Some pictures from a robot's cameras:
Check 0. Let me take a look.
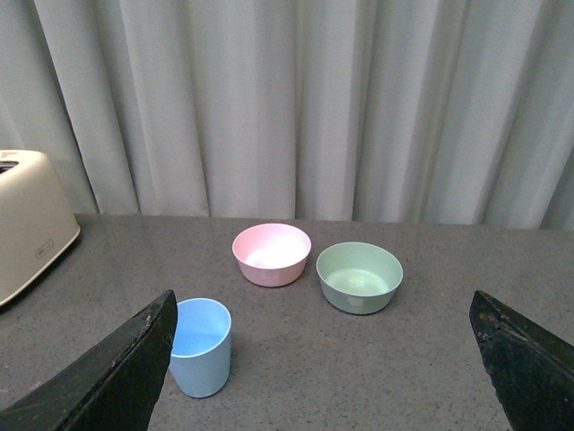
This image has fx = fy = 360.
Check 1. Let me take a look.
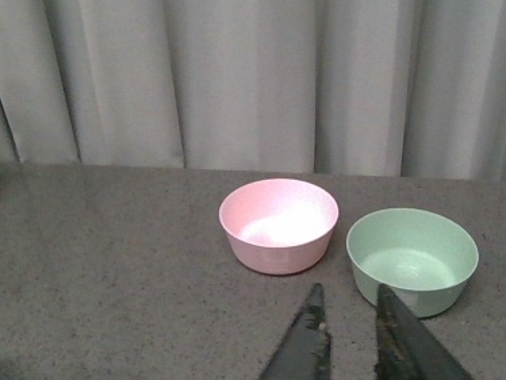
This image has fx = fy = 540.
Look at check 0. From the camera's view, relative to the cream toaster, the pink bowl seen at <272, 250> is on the right.
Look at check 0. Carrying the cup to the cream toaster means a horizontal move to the left in the frame.
